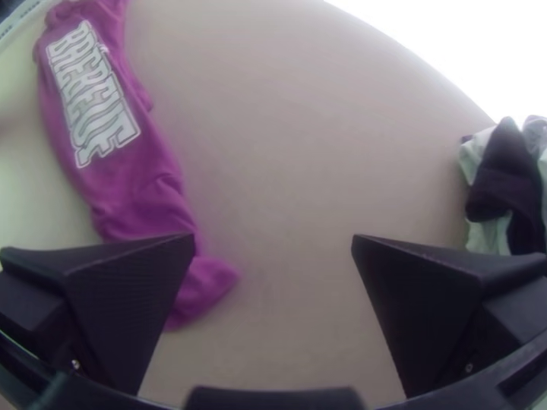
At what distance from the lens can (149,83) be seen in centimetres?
28.9

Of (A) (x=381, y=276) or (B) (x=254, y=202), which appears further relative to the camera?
(B) (x=254, y=202)

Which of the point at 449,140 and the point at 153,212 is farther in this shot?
the point at 449,140

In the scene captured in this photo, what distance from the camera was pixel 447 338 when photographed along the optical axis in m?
0.05

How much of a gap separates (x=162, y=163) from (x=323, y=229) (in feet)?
0.57

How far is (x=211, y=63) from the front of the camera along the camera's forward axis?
30.7 cm

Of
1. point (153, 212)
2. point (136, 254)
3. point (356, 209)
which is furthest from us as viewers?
point (356, 209)

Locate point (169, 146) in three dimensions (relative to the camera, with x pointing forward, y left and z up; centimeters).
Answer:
(26.8, 11.6, 6.2)

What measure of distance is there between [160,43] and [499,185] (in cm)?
49.5

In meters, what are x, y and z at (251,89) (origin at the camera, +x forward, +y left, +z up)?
(0.300, 0.028, 0.142)

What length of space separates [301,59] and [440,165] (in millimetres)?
246

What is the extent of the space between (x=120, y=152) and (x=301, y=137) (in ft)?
0.66

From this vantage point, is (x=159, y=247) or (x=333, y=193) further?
(x=333, y=193)

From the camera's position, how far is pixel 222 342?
0.724 ft

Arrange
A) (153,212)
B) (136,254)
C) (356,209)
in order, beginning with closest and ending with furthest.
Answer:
(136,254) → (153,212) → (356,209)

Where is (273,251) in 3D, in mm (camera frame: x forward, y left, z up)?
(251, 0, -45)

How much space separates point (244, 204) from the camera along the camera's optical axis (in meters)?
0.26

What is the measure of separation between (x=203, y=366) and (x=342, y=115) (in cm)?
32.2

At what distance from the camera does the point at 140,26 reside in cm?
32.1

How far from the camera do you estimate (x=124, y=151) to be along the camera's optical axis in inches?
9.43

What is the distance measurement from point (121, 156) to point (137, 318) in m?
0.22

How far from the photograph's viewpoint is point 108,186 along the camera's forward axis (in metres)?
0.23

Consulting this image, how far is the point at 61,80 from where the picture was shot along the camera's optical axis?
25.1 cm
